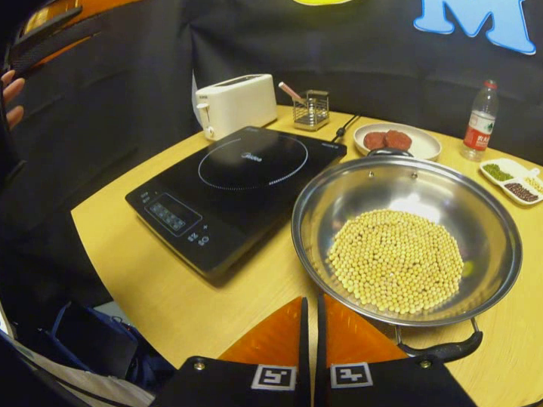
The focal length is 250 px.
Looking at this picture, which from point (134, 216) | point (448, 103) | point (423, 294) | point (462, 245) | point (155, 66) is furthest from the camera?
point (155, 66)

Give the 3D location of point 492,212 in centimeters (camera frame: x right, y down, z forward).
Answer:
(28.7, 1.5, 22.0)

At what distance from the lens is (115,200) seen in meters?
0.470

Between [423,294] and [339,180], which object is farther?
[339,180]

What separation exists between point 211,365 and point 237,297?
0.669 feet

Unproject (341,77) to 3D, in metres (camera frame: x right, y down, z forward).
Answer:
(0.207, -0.456, 0.647)

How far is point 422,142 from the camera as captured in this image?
0.501m

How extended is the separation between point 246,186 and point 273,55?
26.40 inches

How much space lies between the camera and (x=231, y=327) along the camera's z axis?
232 mm

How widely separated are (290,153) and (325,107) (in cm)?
31.3

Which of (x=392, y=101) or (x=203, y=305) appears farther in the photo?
(x=392, y=101)

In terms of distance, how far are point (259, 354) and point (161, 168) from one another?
1.889ft

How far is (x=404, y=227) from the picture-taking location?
11.77 inches

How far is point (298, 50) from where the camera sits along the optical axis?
0.659 metres

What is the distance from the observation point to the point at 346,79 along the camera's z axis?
2.109 ft

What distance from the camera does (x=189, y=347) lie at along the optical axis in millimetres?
213

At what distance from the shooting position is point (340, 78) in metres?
0.653
